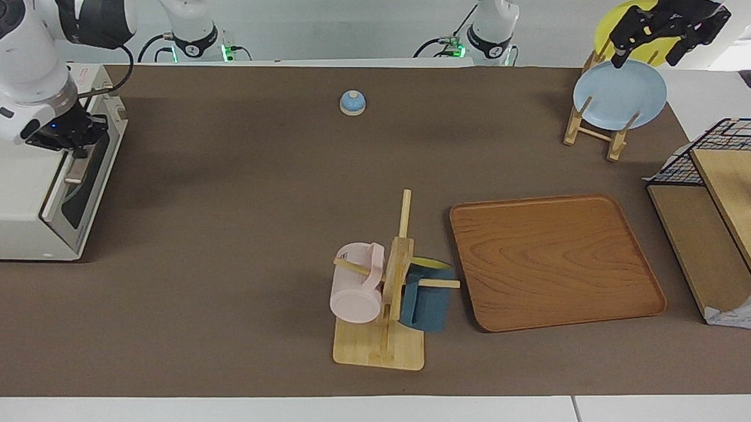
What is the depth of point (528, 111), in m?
1.166
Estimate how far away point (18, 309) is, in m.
0.859
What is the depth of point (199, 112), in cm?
114.6
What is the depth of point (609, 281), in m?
0.908
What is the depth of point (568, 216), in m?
0.988
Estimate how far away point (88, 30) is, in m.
0.618
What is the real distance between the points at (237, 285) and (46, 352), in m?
0.343
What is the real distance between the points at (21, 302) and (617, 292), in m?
1.133
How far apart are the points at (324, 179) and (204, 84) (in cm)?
43.1
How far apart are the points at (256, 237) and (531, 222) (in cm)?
57.6
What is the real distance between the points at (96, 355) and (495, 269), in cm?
75.4
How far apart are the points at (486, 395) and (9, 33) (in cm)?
87.2
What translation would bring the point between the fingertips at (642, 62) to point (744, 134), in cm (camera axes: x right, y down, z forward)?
29.2, 10.7, 14.8
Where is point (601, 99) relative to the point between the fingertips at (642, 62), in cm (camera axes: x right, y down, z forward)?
12.7, 1.7, 34.2
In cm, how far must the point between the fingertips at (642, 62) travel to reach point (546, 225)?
37.9
